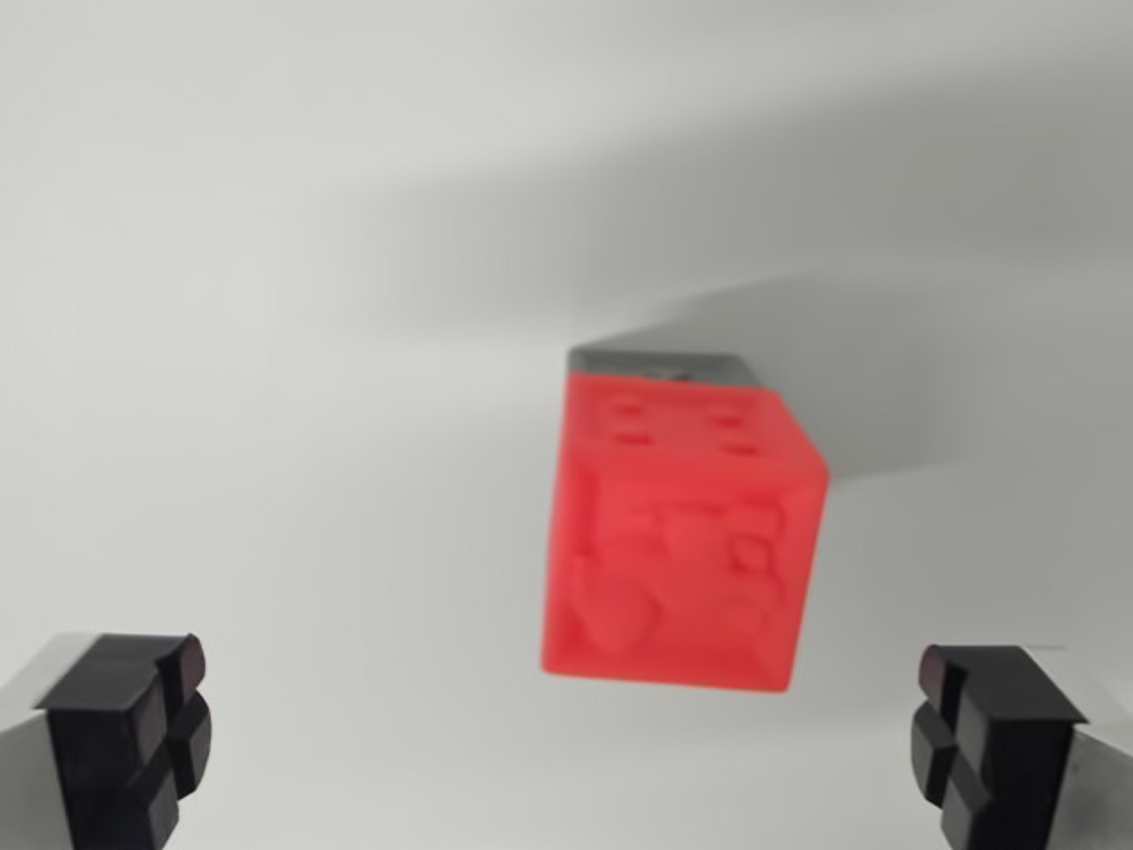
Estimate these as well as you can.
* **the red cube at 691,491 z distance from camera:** 18.2 cm.
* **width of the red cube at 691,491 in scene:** 5.4 cm.
